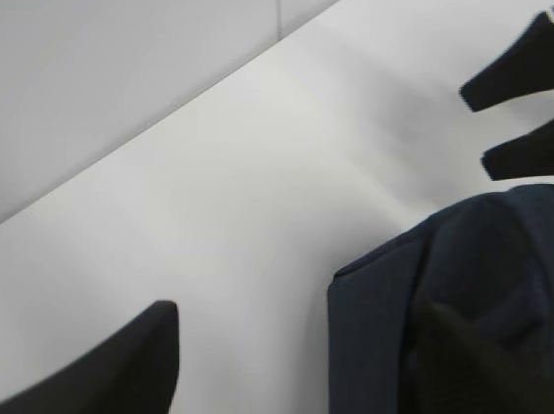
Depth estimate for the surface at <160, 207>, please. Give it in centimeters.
36.5 centimeters.

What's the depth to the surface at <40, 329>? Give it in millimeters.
323 millimeters.

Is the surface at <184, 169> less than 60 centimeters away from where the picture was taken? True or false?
True.

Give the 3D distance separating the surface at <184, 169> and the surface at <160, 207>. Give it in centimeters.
3.6 centimeters.

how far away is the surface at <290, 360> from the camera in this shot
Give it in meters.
0.306 meters.

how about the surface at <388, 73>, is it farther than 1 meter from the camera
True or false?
False.

